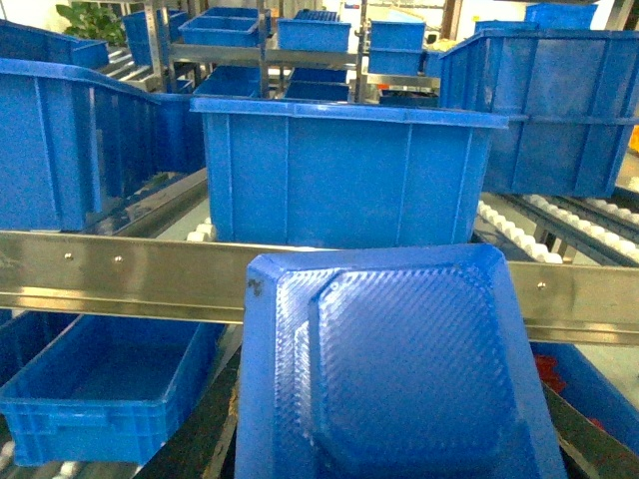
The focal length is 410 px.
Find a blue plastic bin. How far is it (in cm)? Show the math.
Pixel: (389, 364)
Opposite edges: (242, 362), (533, 362)
Size in the image = 533 - 242 = 291 px
True size ~ 4.8 cm
Distance from the camera = focal length * true size / size in the image = 410 * 4.8 / 291 = 6.8 cm
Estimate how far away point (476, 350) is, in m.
0.065
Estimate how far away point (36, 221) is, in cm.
43.9
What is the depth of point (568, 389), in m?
0.976
